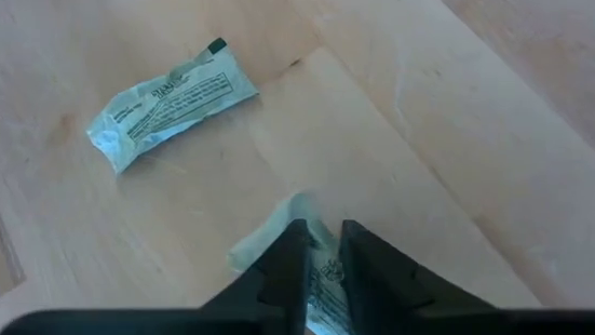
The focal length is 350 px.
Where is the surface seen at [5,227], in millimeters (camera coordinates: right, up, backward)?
(-100, -20, -117)

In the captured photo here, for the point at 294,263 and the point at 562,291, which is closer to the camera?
the point at 294,263

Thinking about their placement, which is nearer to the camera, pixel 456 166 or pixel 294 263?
pixel 294 263

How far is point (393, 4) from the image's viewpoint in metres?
0.13

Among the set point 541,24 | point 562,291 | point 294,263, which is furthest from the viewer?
point 541,24

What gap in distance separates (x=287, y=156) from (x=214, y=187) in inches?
1.03

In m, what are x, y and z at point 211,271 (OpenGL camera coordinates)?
(-0.027, -0.032, -0.107)

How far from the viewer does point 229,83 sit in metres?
0.12

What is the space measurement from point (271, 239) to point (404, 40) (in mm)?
82

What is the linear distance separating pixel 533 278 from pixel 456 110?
2.16 inches

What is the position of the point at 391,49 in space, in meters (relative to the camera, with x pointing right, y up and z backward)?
(0.033, 0.041, -0.122)

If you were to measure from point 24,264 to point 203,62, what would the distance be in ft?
0.29

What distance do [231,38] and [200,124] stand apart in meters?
0.04

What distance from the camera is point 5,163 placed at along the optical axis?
12.3cm

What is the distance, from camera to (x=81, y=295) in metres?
0.11

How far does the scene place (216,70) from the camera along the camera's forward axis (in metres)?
0.12

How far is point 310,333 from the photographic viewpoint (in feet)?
0.33

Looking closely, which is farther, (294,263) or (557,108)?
(557,108)

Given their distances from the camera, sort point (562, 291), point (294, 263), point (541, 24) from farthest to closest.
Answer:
point (541, 24) → point (562, 291) → point (294, 263)

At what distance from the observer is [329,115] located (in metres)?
0.12

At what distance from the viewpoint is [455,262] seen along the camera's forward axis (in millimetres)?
102

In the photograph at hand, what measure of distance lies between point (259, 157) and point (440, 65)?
0.224 ft

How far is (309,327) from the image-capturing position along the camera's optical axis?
0.09 meters
